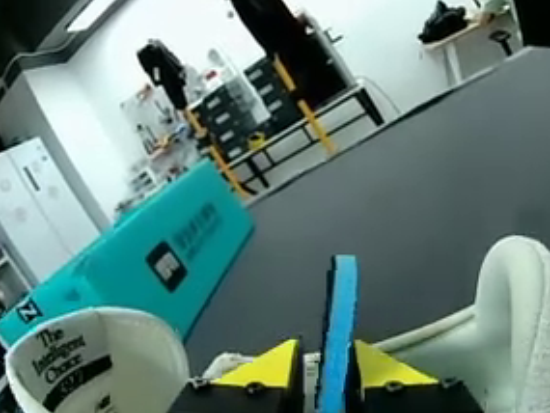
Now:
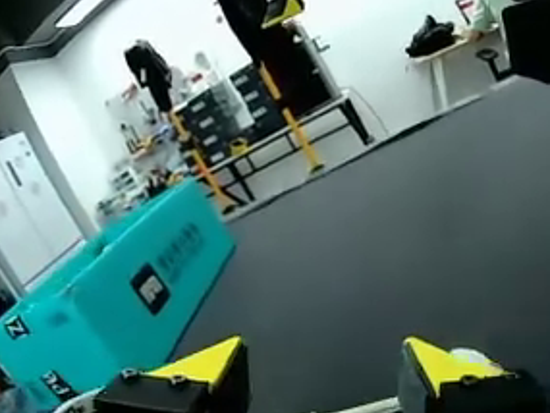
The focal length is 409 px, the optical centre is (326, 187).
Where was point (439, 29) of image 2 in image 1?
[450, 14]
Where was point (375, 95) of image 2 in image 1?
[390, 84]
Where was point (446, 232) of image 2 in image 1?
[469, 190]
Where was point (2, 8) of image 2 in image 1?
[12, 17]
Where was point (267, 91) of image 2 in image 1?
[281, 84]
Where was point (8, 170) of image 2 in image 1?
[25, 175]
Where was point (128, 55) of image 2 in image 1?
[140, 54]
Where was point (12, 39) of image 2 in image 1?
[23, 46]
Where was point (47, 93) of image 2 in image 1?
[61, 98]
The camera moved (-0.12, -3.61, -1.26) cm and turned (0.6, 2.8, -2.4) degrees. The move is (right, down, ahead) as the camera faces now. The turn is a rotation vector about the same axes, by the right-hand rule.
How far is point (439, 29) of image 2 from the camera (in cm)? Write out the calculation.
Same point in image 1: (450, 14)
Lens distortion: too large to triangulate
Estimated depth ≈ 245.6 cm
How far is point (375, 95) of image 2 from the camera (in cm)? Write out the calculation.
Same point in image 1: (390, 84)
Lens distortion: small
Corrected for the turn = (390, 84) rotated by (-0.6, -2.8, 2.4) degrees = (374, 92)
Parallax in y = 92 - 95 = -3 px, too small to triangulate
Estimated depth ≈ 304.0 cm
